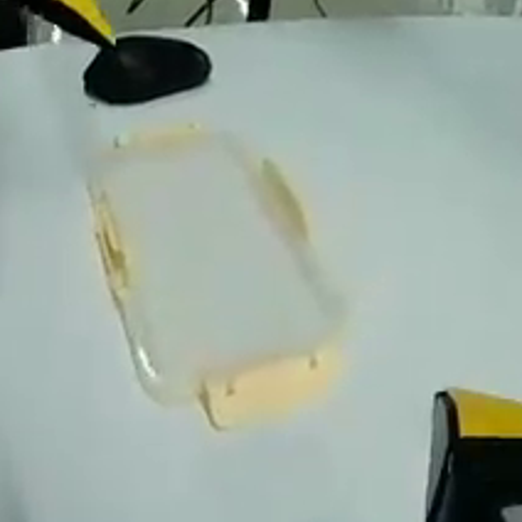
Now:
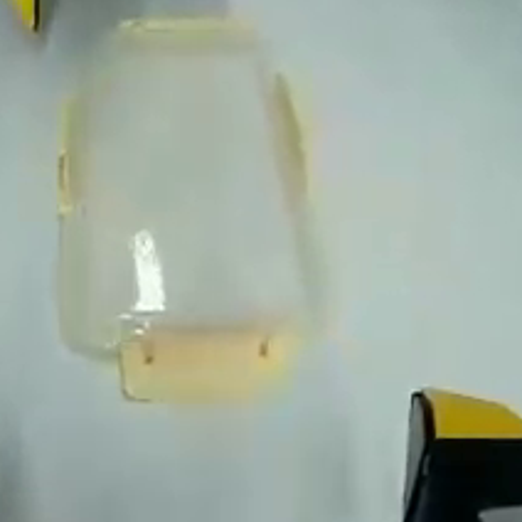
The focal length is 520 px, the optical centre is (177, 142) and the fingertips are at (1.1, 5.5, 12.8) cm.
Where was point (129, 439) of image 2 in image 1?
[222, 462]
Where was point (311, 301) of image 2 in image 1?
[338, 323]
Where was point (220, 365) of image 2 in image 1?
[282, 384]
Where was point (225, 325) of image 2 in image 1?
[277, 354]
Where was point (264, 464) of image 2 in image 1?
[339, 450]
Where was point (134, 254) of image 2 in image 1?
[187, 317]
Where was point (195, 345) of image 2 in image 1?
[260, 373]
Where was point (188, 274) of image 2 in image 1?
[235, 323]
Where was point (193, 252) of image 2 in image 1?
[233, 306]
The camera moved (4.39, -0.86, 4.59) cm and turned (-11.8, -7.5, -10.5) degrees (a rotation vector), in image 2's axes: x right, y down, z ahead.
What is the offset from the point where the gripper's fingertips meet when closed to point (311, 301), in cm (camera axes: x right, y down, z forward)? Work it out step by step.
Same point in image 1: (338, 323)
Lens distortion: noticeable, but triangulation still works here
Corrected for the turn = (338, 323) rotated by (11.8, 7.5, 10.5) degrees = (378, 247)
Disparity in x = 378 - 311 = 67 px
Pixels from centre = 378 - 177 = 201 px
Depth = (focal length * move right - pixels from centre * move ahead) / disparity = (520 * 4.39 - 201 * 4.59) / 67 = (2282.8 - 922.59) / 67 = 1360.21 / 67 = 20.3 cm
Right of the camera: about 5.5 cm
Down from the camera: about 6.6 cm
Offset = (right, down, depth) - fingertips = (5.5, 6.6, 20.3) - (1.1, 5.5, 12.8) = (4.4, 1.1, 7.5) cm
Between the fingers? no
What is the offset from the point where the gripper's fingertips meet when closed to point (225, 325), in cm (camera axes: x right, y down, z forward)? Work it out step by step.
Same point in image 1: (277, 354)
Lens distortion: noticeable, but triangulation still works here
Corrected for the turn = (277, 354) rotated by (11.8, 7.5, 10.5) degrees = (311, 262)
Disparity in x = 311 - 225 = 86 px
Pixels from centre = 311 - 177 = 134 px
Depth = (focal length * move right - pixels from centre * move ahead) / disparity = (520 * 4.39 - 134 * 4.59) / 86 = (2282.8 - 615.06) / 86 = 1667.74 / 86 = 19.4 cm
Right of the camera: about 1.9 cm
Down from the camera: about 7.1 cm
Offset = (right, down, depth) - fingertips = (1.9, 7.1, 19.4) - (1.1, 5.5, 12.8) = (0.8, 1.6, 6.6) cm
Between the fingers? no
